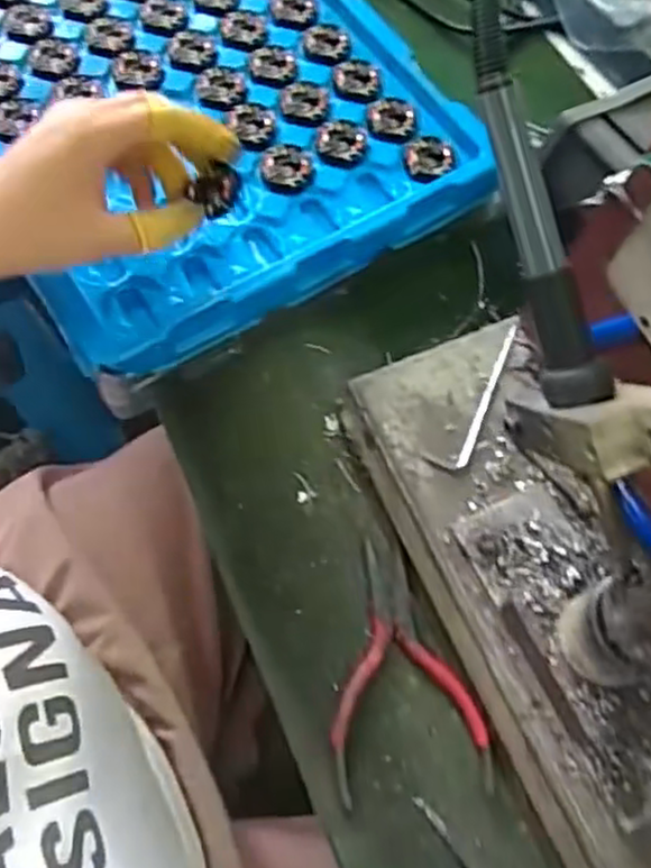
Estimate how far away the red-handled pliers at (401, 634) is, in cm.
38.0
